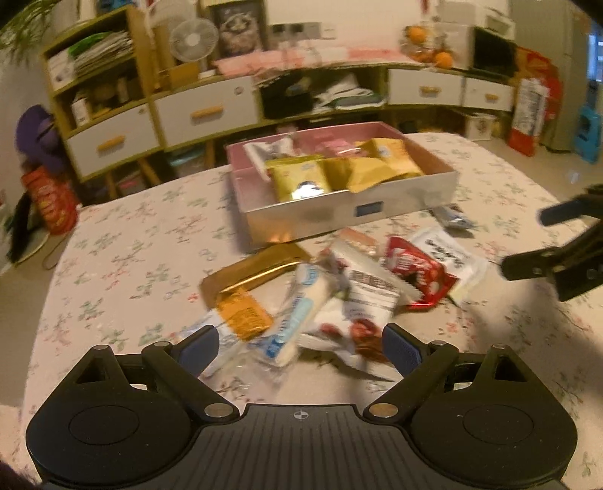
Prompt: Which of the shallow silver box located at <339, 215> and the spot at <501, 161> is at the greater distance from the camera?
Response: the spot at <501, 161>

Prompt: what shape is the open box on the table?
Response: It's rectangular with low sides.

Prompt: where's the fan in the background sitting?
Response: It's on top of the cabinet, next to a framed picture.

Prompt: The fan located at <194, 39>: more than 50 centimetres from the lens or not?
Response: yes

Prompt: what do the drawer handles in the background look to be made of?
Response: Probably wood

Prompt: How far is the small silver-blue sachet located at <454, 216> from where the picture was taken? No need to be exact. Say it as you would aloud.
Response: twenty-seven centimetres

